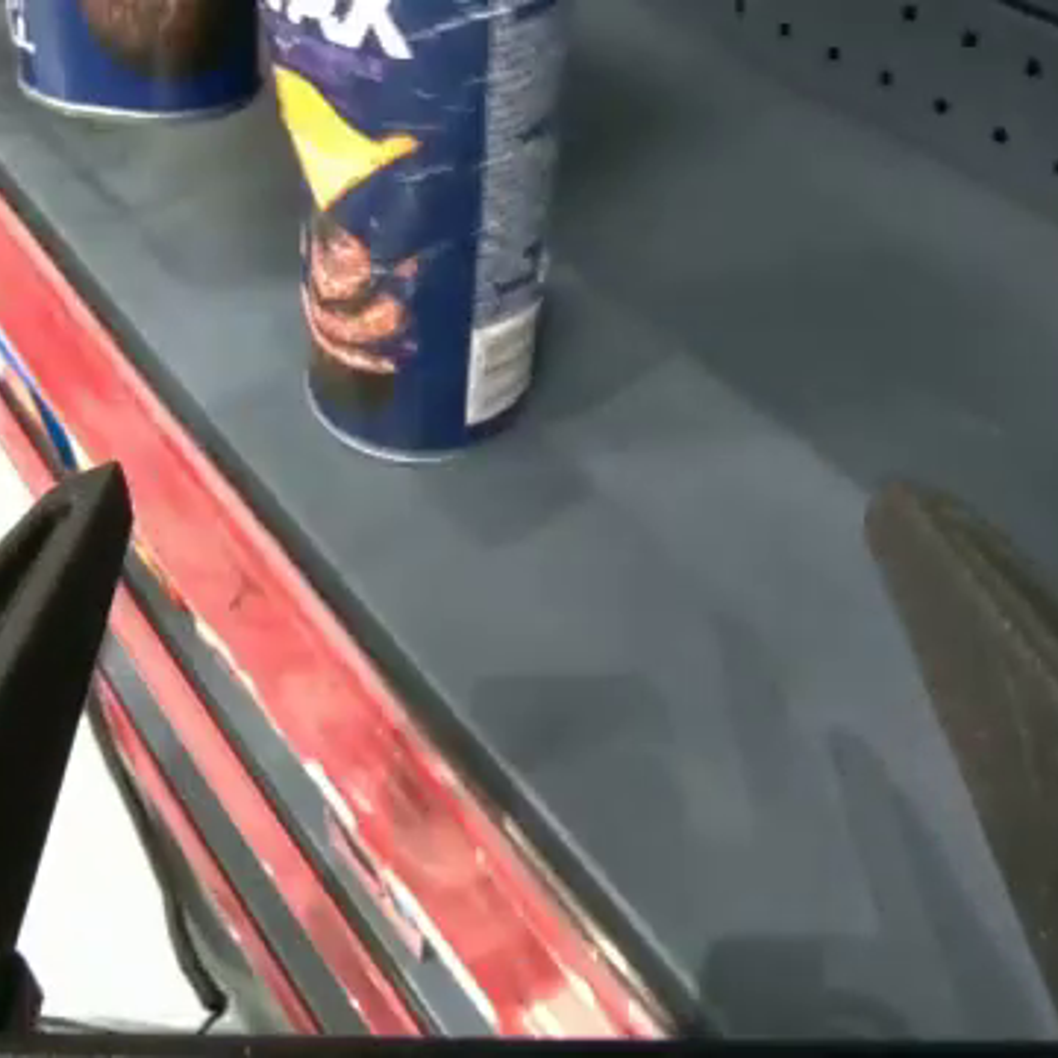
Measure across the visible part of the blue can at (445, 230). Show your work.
Actual span ≈ 5.9 cm
Endpoints: (304, 230), (545, 230)
Span in pixels = 545 − 304 = 241 px
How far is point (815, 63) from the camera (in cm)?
37.5
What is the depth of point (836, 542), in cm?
26.1
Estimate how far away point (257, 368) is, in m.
0.294
